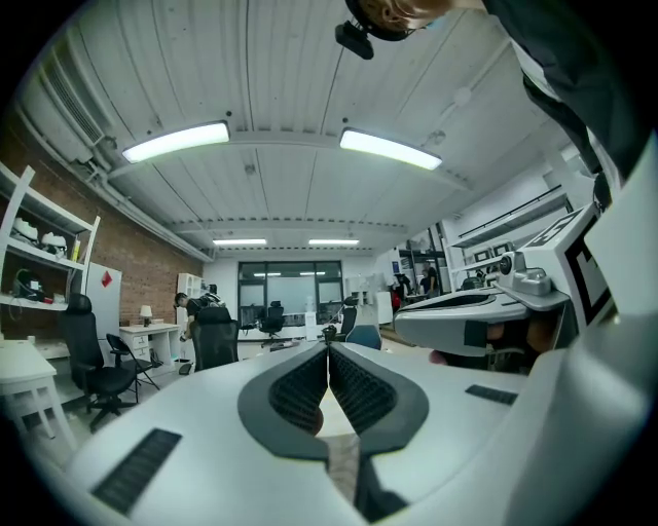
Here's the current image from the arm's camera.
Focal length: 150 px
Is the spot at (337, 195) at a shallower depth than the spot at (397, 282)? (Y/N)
Y.
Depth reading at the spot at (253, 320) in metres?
4.56 m.
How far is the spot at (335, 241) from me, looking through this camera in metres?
3.65 m.
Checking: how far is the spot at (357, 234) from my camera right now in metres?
4.23 m.
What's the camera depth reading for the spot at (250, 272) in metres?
4.88 m.
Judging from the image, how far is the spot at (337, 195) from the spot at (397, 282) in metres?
3.99 m.
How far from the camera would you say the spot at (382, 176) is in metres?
2.13 m.
